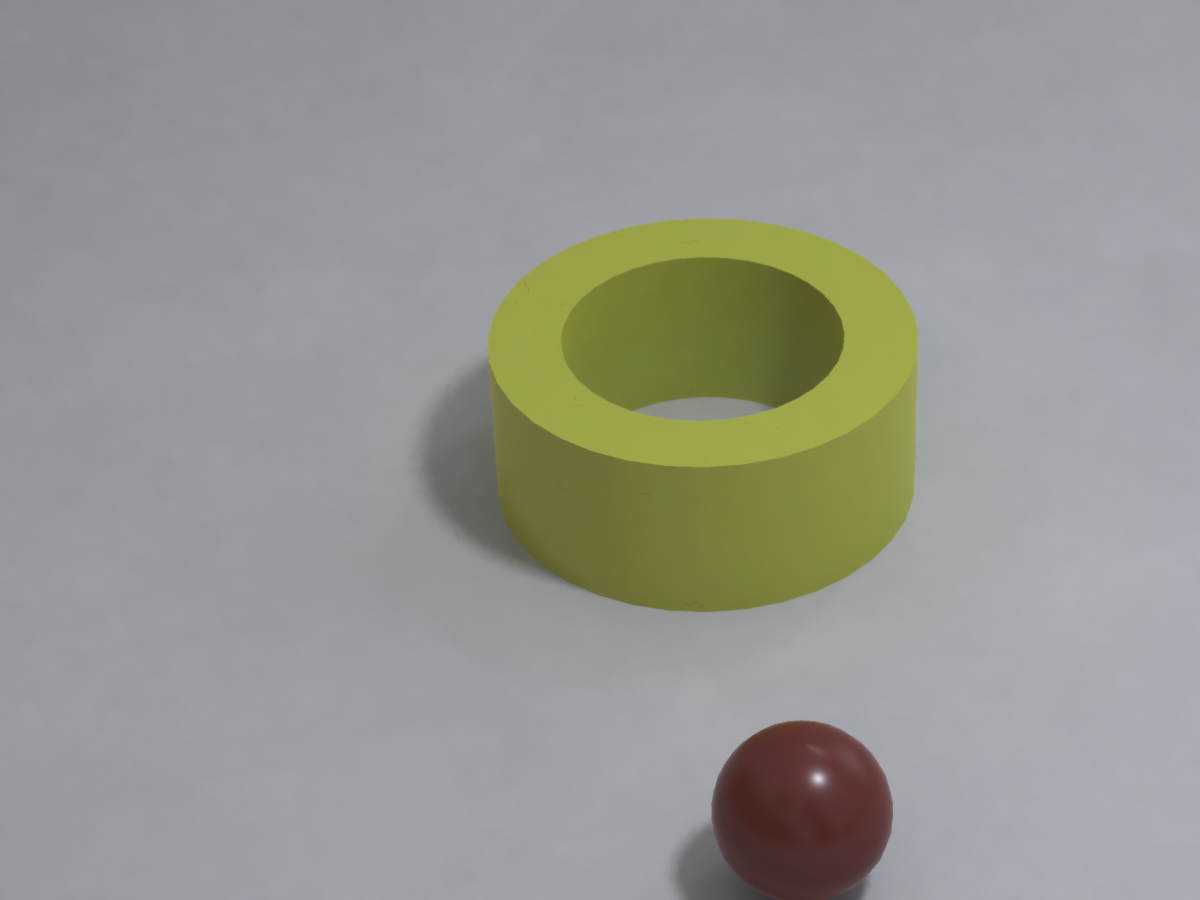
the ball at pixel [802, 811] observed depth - 77.9 cm
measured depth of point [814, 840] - 77.9 cm
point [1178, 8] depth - 113.5 cm
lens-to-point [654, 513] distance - 87.6 cm
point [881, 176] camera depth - 105.9 cm
